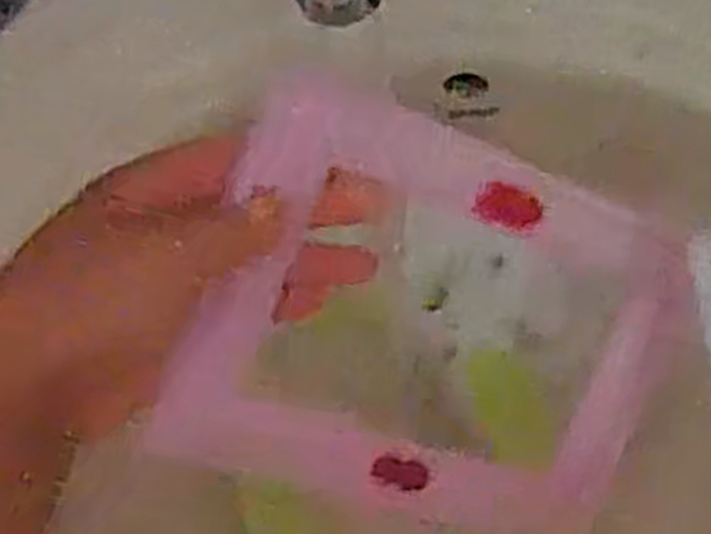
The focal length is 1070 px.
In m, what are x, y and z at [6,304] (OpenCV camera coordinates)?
(-0.107, 0.012, 0.372)

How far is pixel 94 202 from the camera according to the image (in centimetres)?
39.2

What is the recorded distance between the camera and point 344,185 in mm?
430

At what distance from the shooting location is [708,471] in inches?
17.98

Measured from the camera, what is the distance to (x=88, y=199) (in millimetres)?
392

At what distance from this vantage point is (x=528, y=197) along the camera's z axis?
0.438 meters

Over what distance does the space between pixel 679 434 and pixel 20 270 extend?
27.7 centimetres

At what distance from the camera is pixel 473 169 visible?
0.444 m

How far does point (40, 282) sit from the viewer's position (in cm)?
37.8

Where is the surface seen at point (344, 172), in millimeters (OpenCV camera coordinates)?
(-2, -37, 428)

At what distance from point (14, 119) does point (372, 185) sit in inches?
7.23

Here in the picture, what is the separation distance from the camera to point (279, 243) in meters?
0.427

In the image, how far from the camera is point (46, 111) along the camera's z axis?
522 mm

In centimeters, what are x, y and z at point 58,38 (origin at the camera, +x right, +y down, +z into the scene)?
(-12.9, -10.3, 52.5)
